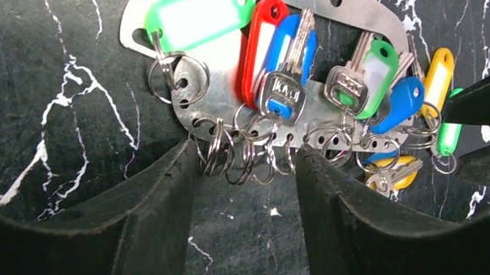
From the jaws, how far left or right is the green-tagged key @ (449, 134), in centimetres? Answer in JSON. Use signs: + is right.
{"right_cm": 14.0}
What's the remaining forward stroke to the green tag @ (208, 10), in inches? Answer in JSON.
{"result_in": 1.4}
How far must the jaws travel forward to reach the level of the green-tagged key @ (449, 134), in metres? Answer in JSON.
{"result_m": 0.064}
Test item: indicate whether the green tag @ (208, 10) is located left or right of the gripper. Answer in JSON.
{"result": "left"}
